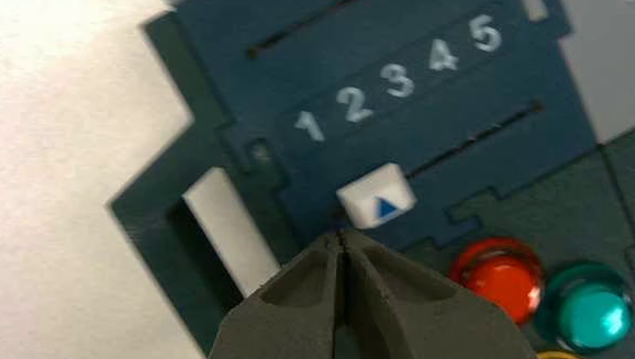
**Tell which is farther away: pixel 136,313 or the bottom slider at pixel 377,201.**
Pixel 136,313

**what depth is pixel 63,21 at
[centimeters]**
About 21cm

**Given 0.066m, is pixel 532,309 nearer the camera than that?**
No

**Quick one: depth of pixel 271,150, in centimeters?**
About 15cm

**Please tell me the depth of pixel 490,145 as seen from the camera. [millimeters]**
About 151mm

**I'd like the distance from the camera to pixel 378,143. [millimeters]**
About 148mm

